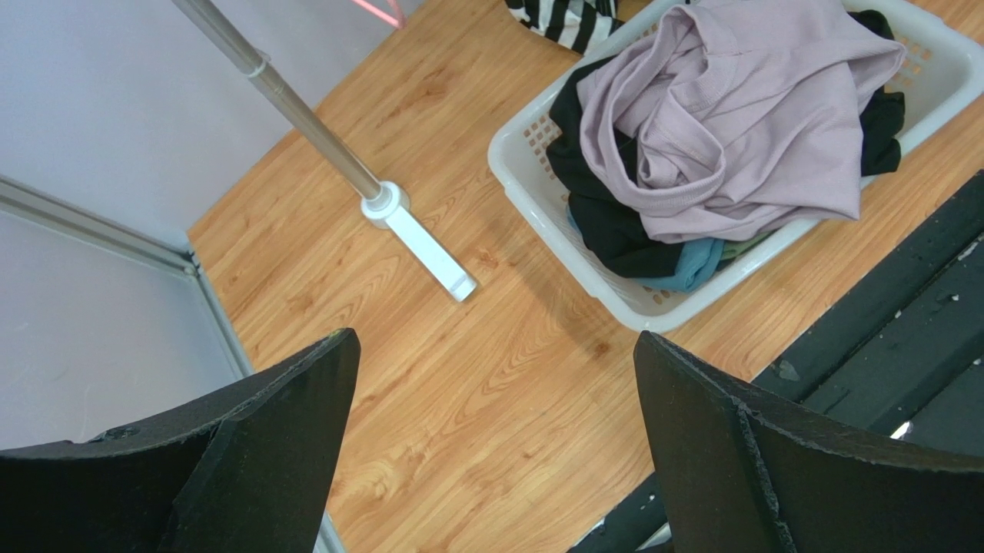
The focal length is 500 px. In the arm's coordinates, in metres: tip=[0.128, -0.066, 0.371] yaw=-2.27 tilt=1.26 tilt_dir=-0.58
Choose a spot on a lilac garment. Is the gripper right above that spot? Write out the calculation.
Lilac garment: pixel (739, 91)
Spot straight below the gripper: (634, 432)
Offset right in the picture ≈ 0.118 m
Offset up in the picture ≈ 0.243 m
Picture right, in the arm's axes = (cos(yaw), sin(yaw)) = (cos(-2.27), sin(-2.27)) = (-0.644, -0.765)
Picture up, in the arm's axes = (-sin(yaw), cos(yaw)) = (0.765, -0.644)
Move = offset right × picture right + offset up × picture up = 0.118 × (-0.644, -0.765) + 0.243 × (0.765, -0.644) = (0.110, -0.247) m
Target = tip + move = (0.128, -0.066) + (0.110, -0.247) = (0.238, -0.313) m
Distance to move = √(0.110² + (-0.247)²) = 0.270 m
Lined up (within 0.02 m)? 0.270 ≥ 0.02, so no
